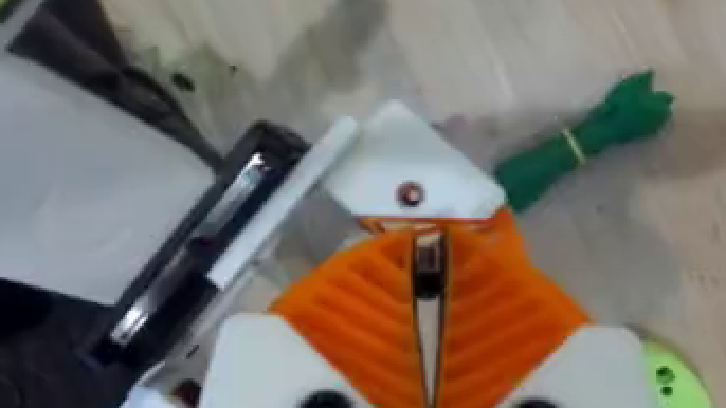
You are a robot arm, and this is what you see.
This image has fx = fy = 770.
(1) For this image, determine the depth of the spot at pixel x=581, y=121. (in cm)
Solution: 40.4 cm
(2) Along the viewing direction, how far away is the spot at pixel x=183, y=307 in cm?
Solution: 26.7 cm
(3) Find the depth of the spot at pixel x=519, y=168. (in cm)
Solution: 40.7 cm
